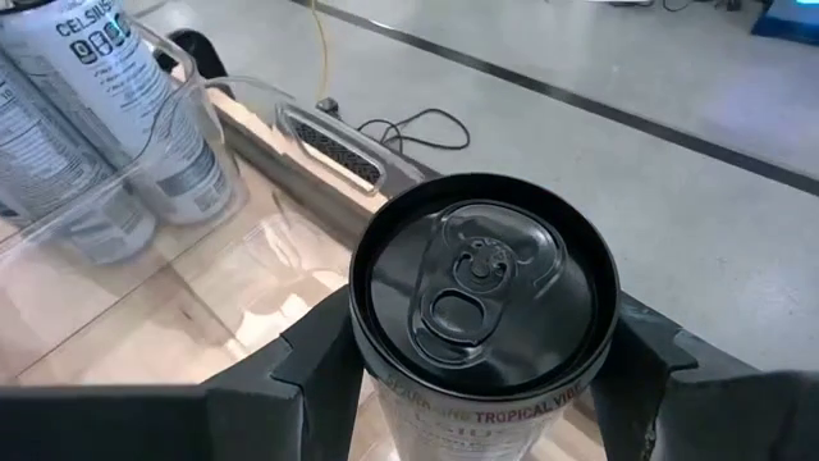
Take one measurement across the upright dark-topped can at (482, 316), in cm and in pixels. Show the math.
Actual size ≈ 5.0 cm
Endpoints: (351, 316), (617, 316)
Apparent size = 617 - 351 = 266 px
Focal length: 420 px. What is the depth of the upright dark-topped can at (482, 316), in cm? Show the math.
Depth = focal length * actual size / apparent size = 420 * 5.0 / 266 = 7.9 cm
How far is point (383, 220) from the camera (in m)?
0.094
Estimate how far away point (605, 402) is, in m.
0.078
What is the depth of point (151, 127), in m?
0.240
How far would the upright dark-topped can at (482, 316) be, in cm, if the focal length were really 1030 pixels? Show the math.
Depth = focal length * actual size / apparent size = 1030 * 5.0 / 266 = 19.4 cm
